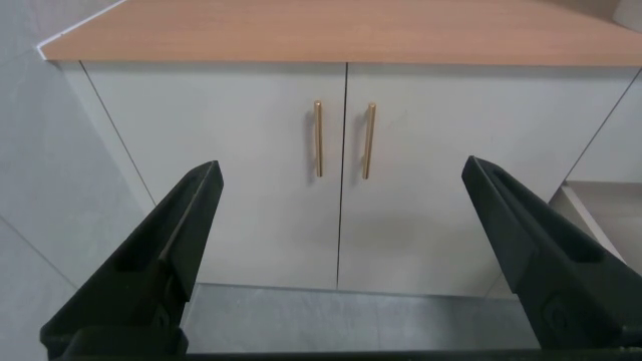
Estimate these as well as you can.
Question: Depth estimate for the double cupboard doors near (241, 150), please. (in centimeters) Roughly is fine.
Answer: 58 cm

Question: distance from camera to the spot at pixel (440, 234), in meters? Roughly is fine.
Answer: 0.71 m

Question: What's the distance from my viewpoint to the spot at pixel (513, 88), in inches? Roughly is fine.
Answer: 18 in

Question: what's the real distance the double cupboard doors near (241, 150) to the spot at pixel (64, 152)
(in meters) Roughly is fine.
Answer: 0.28 m

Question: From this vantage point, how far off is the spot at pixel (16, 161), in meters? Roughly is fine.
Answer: 0.46 m

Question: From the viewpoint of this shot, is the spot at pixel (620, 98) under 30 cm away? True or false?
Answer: False

